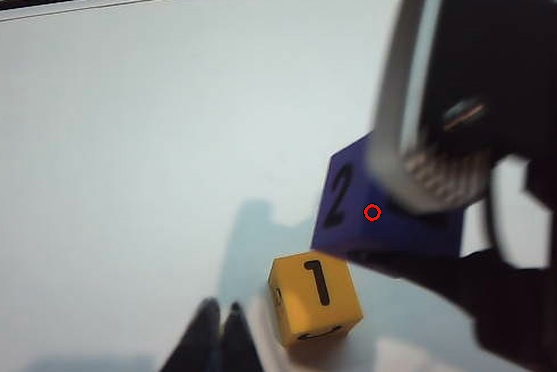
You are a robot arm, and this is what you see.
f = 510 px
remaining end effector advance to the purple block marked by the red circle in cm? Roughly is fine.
12 centimetres.
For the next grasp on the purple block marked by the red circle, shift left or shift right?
Right.
